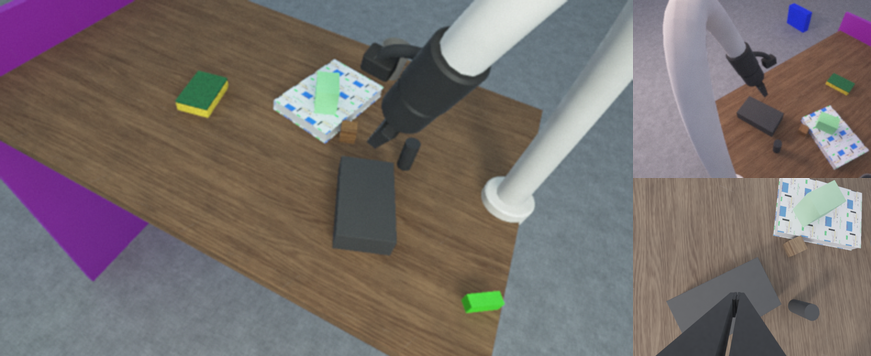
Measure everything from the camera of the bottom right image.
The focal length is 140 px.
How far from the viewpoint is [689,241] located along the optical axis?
0.269 metres

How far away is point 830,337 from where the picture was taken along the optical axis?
0.999 ft

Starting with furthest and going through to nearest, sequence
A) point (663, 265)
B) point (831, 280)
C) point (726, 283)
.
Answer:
point (831, 280) → point (663, 265) → point (726, 283)

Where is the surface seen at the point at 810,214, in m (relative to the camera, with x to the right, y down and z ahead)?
(0.108, -0.098, 0.256)

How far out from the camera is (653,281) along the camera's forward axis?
0.819ft

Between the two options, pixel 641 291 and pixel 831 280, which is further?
pixel 831 280

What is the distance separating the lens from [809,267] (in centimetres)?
31.3

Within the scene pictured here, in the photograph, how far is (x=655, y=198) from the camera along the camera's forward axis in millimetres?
265

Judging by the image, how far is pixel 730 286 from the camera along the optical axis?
23.1 cm

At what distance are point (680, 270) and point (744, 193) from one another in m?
0.209

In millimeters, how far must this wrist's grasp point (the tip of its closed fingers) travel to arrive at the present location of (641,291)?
221

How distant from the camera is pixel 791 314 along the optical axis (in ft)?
0.961

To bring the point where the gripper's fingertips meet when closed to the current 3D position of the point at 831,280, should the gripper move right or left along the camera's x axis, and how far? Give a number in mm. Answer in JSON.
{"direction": "right", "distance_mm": 197}

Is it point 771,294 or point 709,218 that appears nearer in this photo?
point 771,294

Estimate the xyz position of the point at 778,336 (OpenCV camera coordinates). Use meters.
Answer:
(0.054, 0.142, 0.283)

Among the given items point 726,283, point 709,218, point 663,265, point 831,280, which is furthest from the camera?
point 831,280

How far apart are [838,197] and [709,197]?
0.249 metres

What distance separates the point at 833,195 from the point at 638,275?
0.379m

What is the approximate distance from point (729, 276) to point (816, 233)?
0.682 ft

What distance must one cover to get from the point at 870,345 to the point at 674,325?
16.88 inches

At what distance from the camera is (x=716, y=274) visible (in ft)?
0.892

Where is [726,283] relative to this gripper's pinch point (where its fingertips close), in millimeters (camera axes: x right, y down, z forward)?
(-29, -1, 108)

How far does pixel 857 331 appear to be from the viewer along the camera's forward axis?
31.9cm

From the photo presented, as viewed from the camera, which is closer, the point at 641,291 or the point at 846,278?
the point at 641,291

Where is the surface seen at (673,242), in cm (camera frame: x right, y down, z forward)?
(-15.0, -4.8, 26.3)

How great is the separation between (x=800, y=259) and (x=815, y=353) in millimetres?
205
